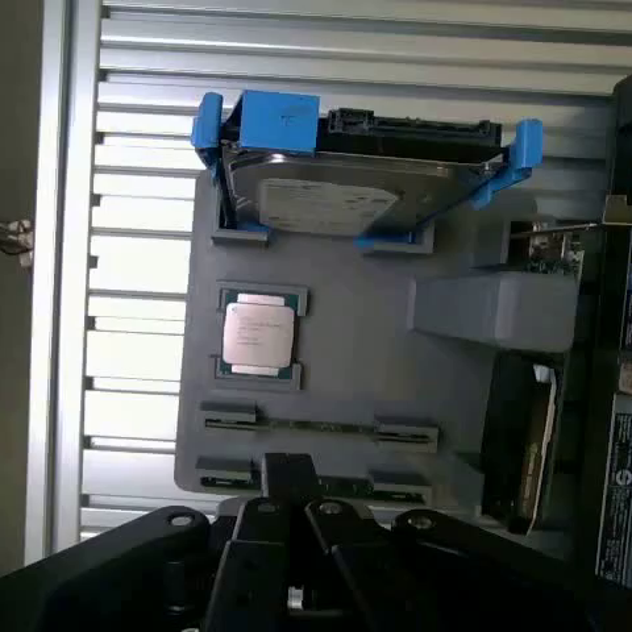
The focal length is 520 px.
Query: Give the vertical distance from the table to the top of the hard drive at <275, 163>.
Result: It reaches 164 millimetres.
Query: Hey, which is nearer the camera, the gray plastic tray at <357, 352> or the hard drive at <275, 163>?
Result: The hard drive.
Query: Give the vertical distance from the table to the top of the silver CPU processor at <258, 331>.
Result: It reaches 22 millimetres.
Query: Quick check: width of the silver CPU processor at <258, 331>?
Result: Best guess: 42 millimetres.
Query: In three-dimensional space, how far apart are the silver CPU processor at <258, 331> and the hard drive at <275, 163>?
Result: It's about 144 millimetres.
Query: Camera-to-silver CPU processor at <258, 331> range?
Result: That's 316 millimetres.
